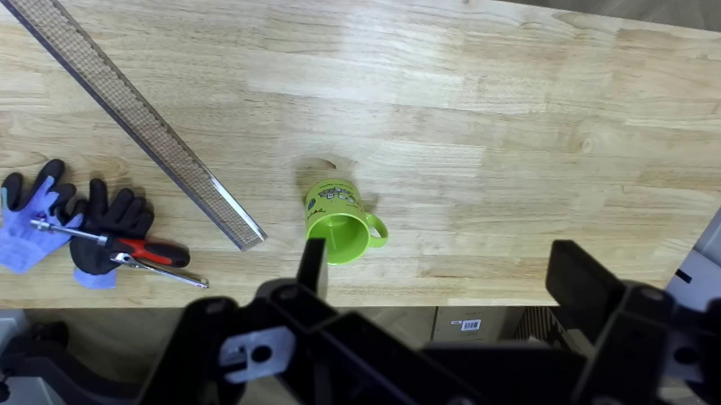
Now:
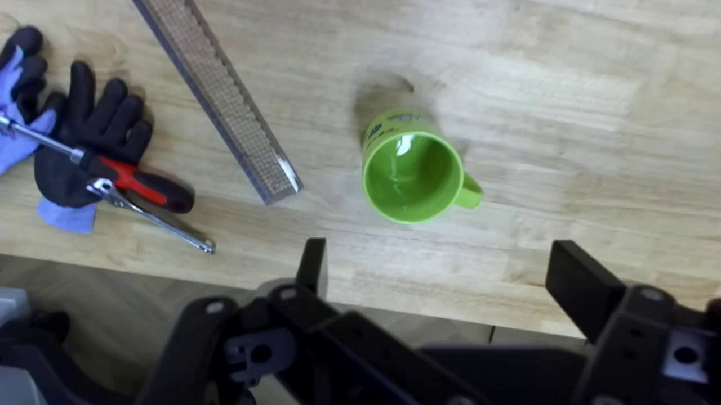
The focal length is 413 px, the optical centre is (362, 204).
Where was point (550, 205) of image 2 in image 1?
[440, 226]
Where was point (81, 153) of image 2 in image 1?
[105, 238]
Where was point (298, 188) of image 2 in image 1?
[264, 237]
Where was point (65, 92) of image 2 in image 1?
[86, 198]
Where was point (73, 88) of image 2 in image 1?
[92, 195]
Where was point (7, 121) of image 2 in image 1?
[47, 225]
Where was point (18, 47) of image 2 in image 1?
[49, 176]
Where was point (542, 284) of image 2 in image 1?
[444, 276]
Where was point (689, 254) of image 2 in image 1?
[539, 244]
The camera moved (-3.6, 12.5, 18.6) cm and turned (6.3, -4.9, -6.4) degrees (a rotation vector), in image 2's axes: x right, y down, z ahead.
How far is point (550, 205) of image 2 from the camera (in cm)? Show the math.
In image 1: (440, 226)
Lens distortion: small
Corrected for the turn = (440, 226) rotated by (-6.3, 4.9, 6.4) degrees = (473, 284)
Shift in y = 284 - 205 = 79 px
Pixels from centre = 284 - 204 = 80 px
Depth = (focal length × move down - pixels from centre × move ahead) / shift = (413 × 12.5 - 80 × 18.6) / 79 = (5162.5 - 1488) / 79 = 3674.5 / 79 = 46.5 cm
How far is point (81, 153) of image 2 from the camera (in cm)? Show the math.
In image 1: (105, 238)
Lens distortion: small
Corrected for the turn = (105, 238) rotated by (-6.3, 4.9, 6.4) degrees = (145, 255)
Shift in y = 255 - 153 = 102 px
Pixels from centre = 255 - 204 = 51 px
Depth = (focal length × move down - pixels from centre × move ahead) / shift = (413 × 12.5 - 51 × 18.6) / 102 = (5162.5 - 948.6) / 102 = 4213.9 / 102 = 41.3 cm
